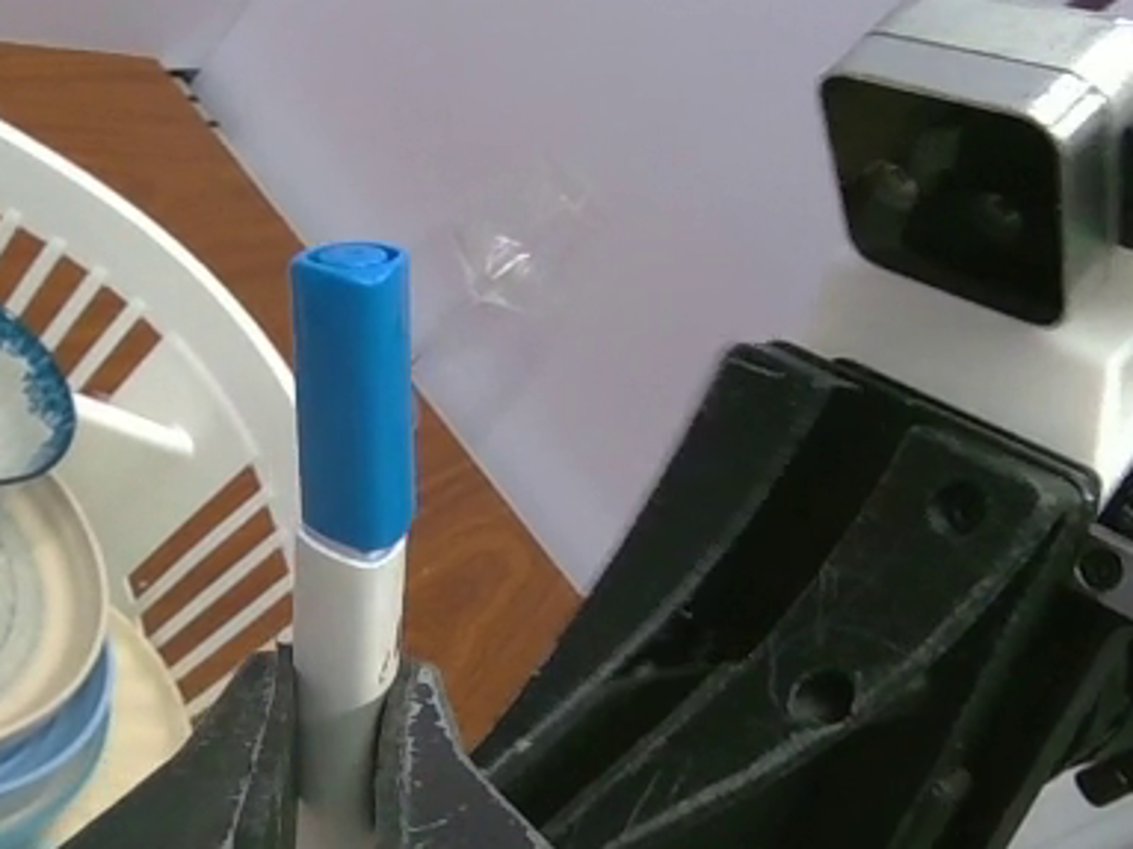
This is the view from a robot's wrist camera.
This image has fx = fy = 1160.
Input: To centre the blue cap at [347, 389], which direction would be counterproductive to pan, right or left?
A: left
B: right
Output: B
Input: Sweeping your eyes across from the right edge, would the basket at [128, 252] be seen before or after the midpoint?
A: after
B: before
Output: A
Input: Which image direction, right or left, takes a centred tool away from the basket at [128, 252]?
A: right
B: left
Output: A
